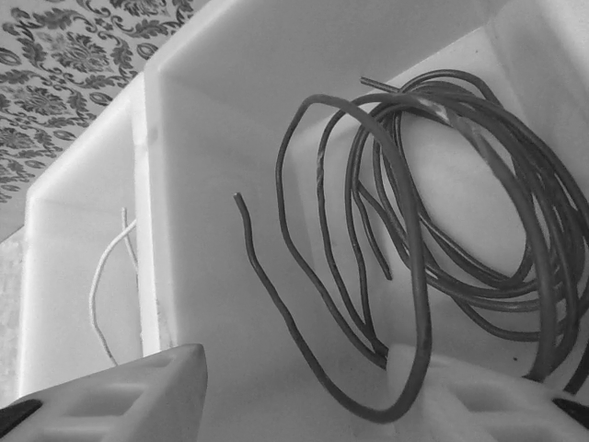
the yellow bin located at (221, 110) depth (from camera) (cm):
14.7
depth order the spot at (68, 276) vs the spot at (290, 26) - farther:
spot at (68, 276)
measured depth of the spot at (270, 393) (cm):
12.0
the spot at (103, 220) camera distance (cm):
21.4
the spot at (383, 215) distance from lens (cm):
14.3
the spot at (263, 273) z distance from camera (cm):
13.5
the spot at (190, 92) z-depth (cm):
13.6
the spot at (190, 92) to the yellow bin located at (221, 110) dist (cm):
1.5
